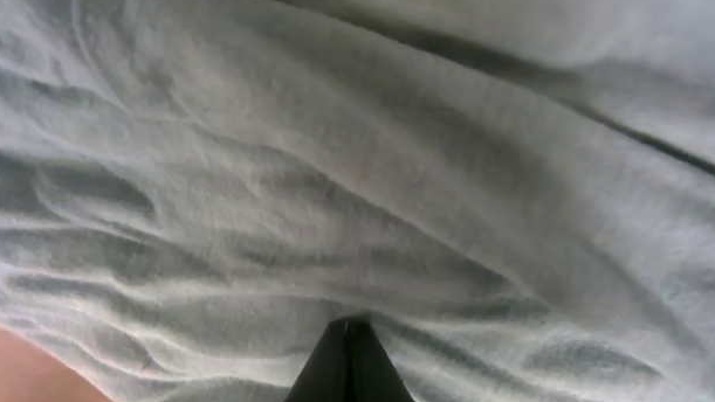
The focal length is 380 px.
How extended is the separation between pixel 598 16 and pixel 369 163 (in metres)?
0.049

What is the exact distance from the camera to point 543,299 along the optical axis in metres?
0.083

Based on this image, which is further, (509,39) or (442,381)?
(442,381)

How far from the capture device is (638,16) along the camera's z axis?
0.218 feet

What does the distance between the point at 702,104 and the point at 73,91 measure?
13.2cm

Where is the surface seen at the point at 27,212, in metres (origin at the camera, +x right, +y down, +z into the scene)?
(-0.088, 0.003, 0.098)

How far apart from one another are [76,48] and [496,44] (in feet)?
0.296

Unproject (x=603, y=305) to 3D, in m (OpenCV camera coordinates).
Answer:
(0.052, 0.022, 0.081)

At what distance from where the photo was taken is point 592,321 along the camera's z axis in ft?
0.271

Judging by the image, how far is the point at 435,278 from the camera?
86 millimetres

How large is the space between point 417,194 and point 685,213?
51mm

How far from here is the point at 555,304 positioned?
8.3 centimetres

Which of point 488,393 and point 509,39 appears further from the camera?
point 488,393

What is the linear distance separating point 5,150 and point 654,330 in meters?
0.161

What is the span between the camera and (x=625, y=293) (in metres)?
0.081

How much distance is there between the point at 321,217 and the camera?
0.282 feet

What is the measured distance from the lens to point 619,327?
82mm

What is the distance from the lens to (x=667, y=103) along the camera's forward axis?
70mm

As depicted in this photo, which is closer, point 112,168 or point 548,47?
point 548,47

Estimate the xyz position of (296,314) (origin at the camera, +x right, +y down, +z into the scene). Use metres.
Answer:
(-0.015, 0.029, 0.095)
